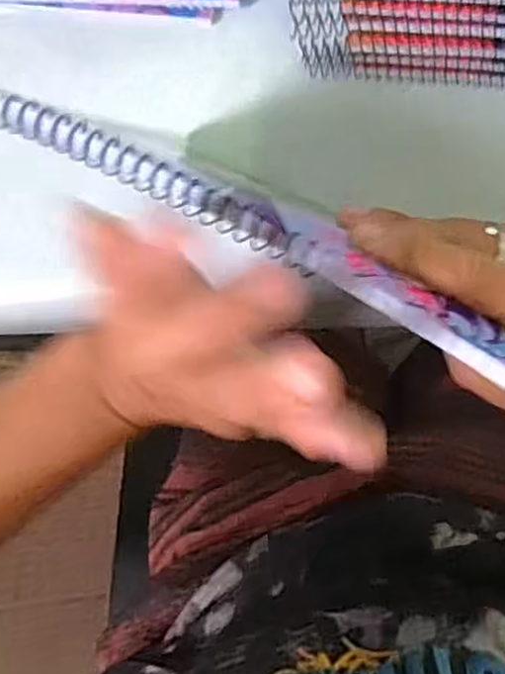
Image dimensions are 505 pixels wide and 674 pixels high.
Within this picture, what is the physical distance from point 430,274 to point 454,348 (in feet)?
0.089

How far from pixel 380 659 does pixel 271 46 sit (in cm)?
31.2

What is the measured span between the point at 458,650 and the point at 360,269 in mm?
167

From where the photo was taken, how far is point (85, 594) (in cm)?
59.0

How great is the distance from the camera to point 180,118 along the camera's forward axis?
38.0 cm

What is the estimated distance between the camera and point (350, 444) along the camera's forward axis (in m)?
0.224

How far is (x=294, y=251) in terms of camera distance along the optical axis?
0.214 m

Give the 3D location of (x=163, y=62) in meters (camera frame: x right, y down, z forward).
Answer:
(-0.050, -0.158, 0.381)

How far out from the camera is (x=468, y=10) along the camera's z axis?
295mm

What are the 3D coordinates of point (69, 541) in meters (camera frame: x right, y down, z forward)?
(-0.135, 0.153, 0.579)

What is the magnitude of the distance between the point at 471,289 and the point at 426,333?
0.024 m

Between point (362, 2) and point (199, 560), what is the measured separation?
1.140 ft

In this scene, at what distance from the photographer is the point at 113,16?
384 mm

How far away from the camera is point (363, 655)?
0.289 m

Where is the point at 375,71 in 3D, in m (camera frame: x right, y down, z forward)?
(0.068, -0.147, 0.351)

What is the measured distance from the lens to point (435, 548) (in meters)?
0.394

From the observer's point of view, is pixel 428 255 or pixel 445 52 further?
pixel 445 52

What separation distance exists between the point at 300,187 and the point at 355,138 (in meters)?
0.042

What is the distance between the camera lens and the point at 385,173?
1.213ft
